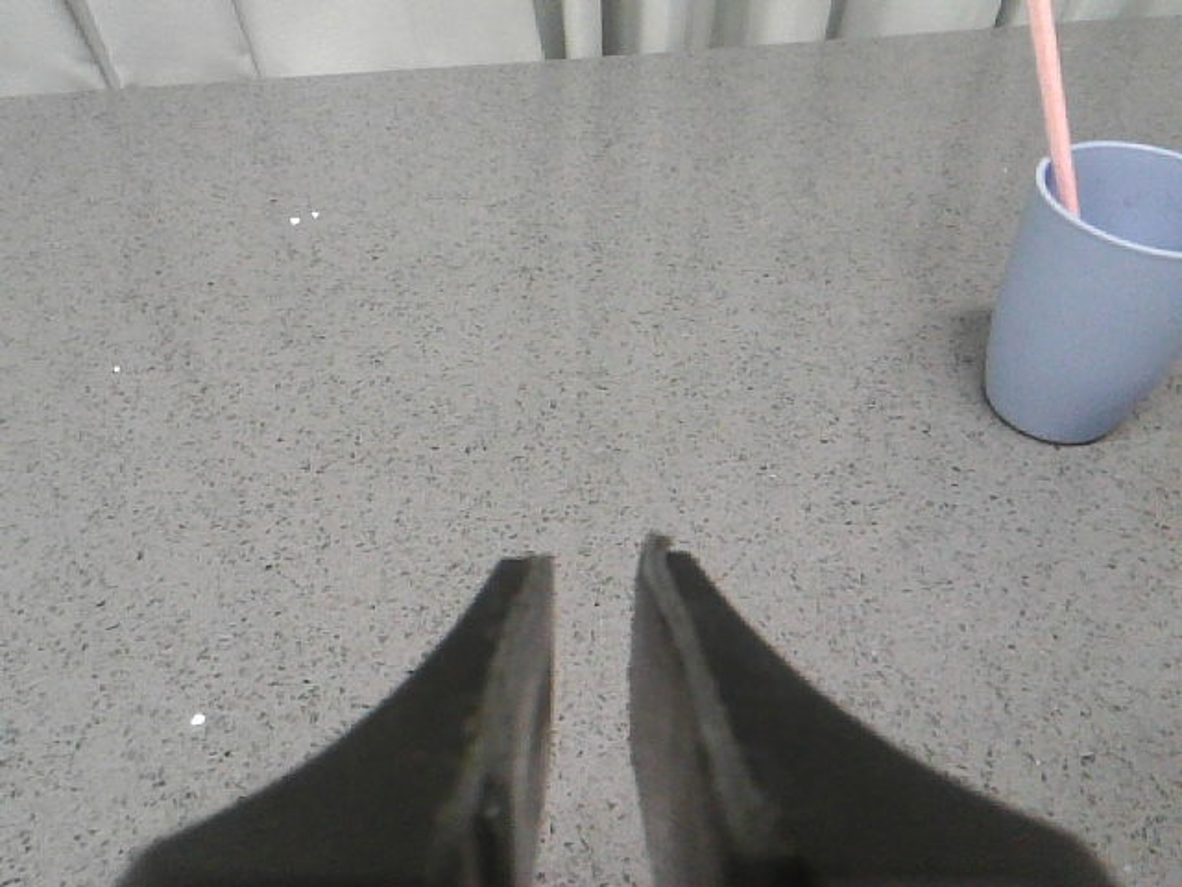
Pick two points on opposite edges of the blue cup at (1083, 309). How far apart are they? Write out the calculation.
Actual span ≈ 12.1 cm
Edge pixels: (1083, 143), (1083, 442)
Span in pixels = 442 − 143 = 299 px
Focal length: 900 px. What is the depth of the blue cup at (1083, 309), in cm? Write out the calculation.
Distance from the camera = focal length × actual span / span in pixels = 900 × 12.1 / 299 = 36.4 cm
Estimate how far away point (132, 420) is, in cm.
38.7
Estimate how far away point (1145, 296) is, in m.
0.315
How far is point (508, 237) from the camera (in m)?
0.490
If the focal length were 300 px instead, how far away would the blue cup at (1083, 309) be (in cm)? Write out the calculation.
Distance from the camera = focal length × actual span / span in pixels = 300 × 12.1 / 299 = 12.1 cm
